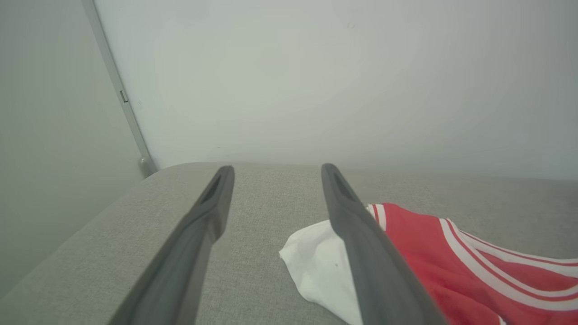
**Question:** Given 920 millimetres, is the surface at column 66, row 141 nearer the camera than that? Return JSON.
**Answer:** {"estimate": true}

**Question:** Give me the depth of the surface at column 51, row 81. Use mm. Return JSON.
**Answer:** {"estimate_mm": 467}

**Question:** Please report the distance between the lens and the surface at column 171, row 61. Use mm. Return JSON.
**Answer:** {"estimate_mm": 591}

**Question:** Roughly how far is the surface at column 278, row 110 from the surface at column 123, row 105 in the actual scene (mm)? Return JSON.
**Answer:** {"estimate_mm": 482}

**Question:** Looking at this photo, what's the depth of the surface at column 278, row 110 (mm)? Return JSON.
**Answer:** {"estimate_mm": 596}

